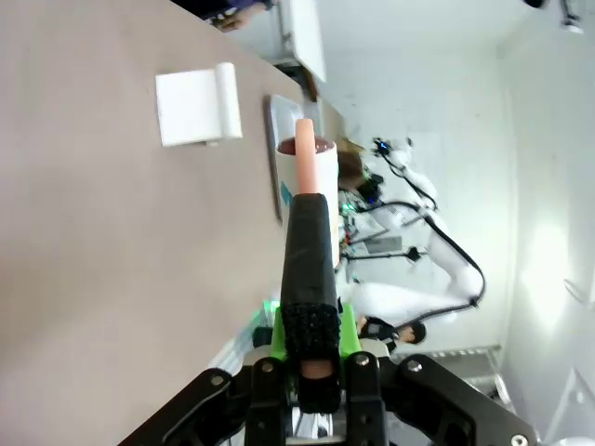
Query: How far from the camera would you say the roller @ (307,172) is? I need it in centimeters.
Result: 19.1 centimeters.
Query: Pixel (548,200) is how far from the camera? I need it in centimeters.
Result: 276.7 centimeters, roughly.
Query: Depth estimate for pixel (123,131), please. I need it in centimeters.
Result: Roughly 34.7 centimeters.
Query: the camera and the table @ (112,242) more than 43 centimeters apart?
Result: No.
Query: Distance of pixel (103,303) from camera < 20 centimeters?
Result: No.
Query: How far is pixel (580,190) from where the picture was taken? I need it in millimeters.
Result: Looks like 2114 millimeters.
